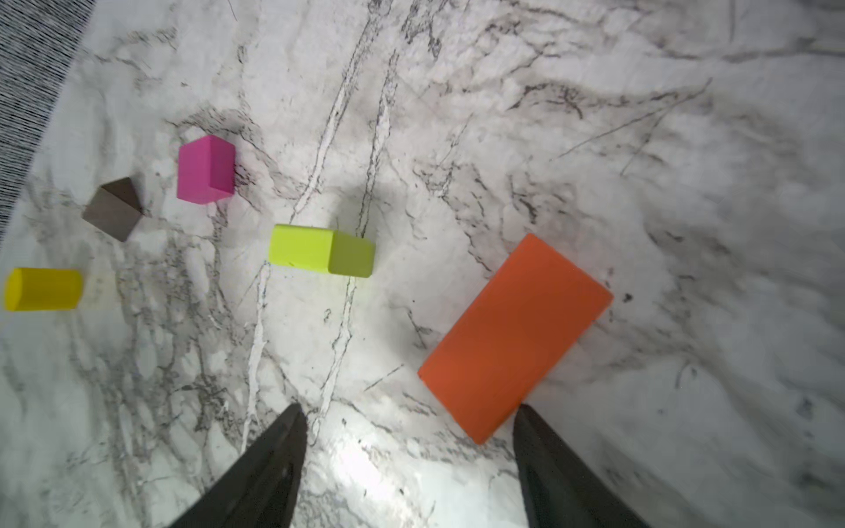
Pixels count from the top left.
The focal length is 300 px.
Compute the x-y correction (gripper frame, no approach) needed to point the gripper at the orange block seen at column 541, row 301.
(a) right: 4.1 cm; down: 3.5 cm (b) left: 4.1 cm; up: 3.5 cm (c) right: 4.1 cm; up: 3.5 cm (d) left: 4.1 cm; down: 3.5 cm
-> c
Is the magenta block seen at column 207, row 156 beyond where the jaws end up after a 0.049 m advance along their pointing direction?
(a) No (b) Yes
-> b
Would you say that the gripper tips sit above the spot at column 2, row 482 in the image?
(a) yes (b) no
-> a
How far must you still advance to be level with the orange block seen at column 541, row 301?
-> 1.2 cm
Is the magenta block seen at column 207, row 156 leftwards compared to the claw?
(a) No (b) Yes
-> b
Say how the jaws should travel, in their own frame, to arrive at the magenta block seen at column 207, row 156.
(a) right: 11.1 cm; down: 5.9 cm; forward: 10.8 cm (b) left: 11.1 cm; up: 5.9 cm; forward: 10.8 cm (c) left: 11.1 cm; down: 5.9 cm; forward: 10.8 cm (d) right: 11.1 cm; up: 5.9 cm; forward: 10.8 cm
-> b
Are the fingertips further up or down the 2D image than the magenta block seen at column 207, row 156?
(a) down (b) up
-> a
